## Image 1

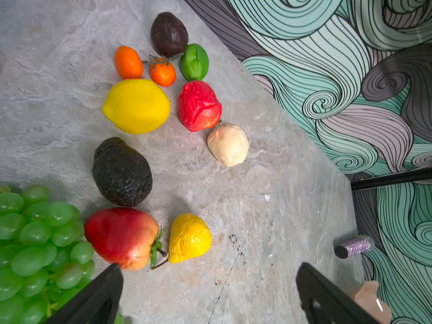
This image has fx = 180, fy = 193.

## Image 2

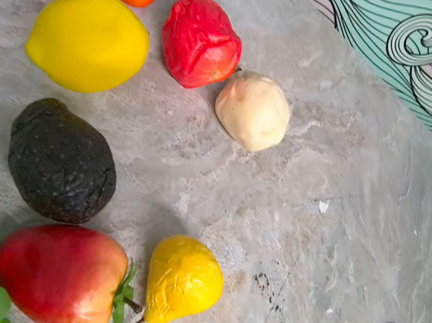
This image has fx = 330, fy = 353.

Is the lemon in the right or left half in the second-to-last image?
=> left
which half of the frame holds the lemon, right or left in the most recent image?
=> left
